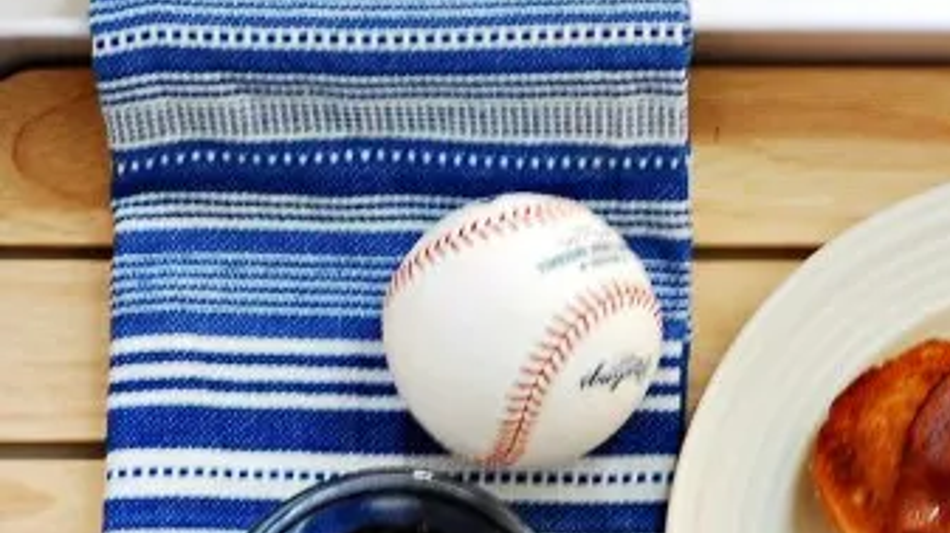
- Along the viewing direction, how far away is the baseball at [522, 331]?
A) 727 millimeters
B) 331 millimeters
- A
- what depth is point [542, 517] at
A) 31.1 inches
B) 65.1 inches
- A
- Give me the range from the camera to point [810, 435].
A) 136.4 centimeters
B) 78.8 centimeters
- B
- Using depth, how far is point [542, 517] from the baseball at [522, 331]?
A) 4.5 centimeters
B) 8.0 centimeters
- B
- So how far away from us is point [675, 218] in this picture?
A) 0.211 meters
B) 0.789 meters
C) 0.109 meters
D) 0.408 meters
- B
